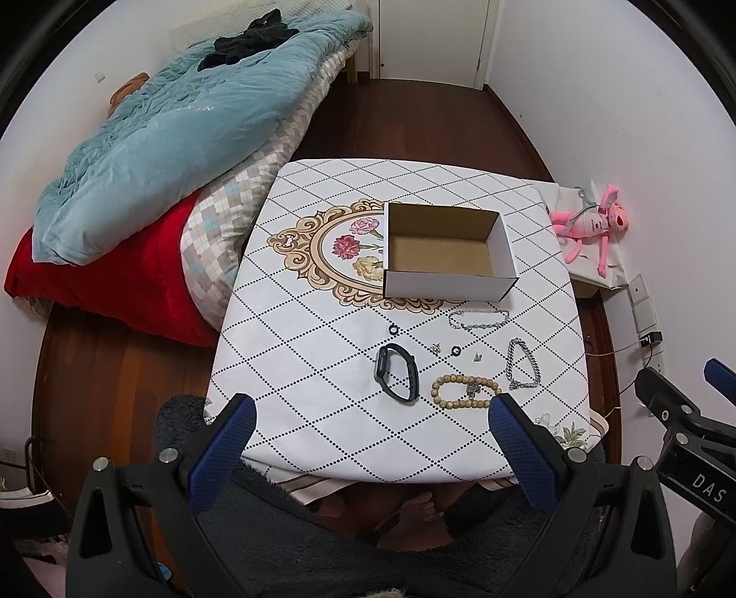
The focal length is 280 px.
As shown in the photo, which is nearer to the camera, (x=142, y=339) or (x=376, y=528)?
(x=376, y=528)

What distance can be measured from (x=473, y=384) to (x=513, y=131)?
1.835 m

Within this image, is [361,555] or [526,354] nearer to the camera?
[361,555]

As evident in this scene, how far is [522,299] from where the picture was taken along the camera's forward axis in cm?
39.5

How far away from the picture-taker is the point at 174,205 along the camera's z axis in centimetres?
40.5

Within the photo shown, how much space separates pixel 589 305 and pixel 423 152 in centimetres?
104.3

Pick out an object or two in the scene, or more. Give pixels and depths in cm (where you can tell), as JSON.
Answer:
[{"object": "black smartwatch", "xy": [397, 373], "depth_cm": 35.4}, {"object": "thin silver bracelet", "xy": [478, 319]}, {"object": "open empty cardboard box", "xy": [449, 251], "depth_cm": 42.8}, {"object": "wooden bead bracelet", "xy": [464, 391]}, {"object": "thick silver chain", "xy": [521, 364]}, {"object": "table", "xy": [322, 368], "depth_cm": 35.6}]

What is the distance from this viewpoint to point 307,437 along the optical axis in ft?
1.047

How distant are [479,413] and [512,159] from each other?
1478mm

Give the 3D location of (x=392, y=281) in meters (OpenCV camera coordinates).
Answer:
(0.027, -0.039, 0.358)

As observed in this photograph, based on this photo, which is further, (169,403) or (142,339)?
(142,339)

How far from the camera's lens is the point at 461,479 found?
29.8 centimetres

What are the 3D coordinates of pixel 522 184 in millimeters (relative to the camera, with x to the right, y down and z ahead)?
(335, -283, 510)

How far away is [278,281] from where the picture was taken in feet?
1.346

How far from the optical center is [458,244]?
433 mm

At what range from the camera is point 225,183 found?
18.57 inches

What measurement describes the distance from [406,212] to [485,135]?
145.7cm

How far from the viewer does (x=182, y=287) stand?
446 millimetres
